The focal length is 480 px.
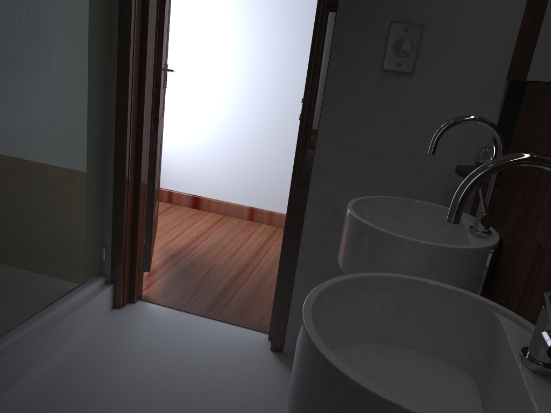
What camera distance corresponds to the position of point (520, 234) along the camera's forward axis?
110 centimetres

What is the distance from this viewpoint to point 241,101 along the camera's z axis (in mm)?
3500

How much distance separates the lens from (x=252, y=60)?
340 cm

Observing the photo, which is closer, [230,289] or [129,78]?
[129,78]

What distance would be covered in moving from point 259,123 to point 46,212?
6.49 ft

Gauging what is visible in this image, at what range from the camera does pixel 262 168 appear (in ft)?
11.8

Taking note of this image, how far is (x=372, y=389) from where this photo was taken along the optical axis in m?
0.60

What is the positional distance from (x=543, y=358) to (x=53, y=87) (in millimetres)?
1664

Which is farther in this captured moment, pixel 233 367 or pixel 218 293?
pixel 218 293

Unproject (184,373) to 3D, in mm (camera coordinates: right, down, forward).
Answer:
(-364, 666, 1903)

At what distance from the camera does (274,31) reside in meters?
3.31

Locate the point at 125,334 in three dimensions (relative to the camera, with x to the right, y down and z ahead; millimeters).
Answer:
(-658, 564, 2096)

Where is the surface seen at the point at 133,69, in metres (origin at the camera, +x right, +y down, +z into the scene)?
(-0.59, -0.57, 1.97)

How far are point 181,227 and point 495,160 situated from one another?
2900 mm

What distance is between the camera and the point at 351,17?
169cm

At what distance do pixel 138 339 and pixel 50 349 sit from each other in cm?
35

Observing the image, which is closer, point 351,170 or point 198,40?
point 351,170

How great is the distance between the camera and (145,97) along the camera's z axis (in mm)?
2049

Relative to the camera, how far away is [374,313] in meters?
0.95

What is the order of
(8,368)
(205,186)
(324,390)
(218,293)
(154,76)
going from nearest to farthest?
1. (324,390)
2. (8,368)
3. (154,76)
4. (218,293)
5. (205,186)

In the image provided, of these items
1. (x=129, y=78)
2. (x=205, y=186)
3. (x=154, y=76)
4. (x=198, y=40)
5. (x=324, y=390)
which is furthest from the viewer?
(x=205, y=186)

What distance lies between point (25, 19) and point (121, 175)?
0.75 m

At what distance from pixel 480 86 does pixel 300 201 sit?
30.3 inches
